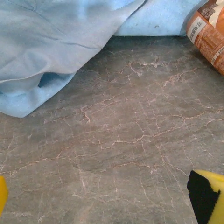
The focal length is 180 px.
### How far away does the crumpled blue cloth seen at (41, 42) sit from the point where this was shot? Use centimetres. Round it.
approximately 19 cm

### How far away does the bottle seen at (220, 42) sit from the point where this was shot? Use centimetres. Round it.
approximately 18 cm

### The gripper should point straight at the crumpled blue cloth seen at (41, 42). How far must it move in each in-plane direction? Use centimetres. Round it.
left by 6 cm, up by 6 cm

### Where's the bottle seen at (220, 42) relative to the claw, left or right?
right

